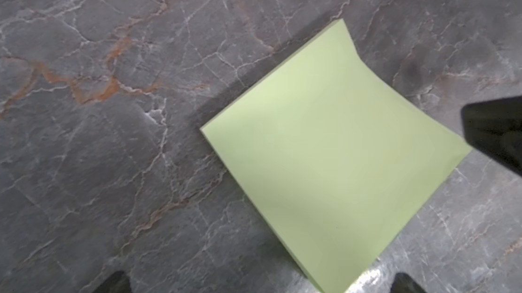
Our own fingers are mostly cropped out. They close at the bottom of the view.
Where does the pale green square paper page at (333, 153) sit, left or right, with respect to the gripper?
Right.
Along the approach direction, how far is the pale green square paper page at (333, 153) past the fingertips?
4.5cm.
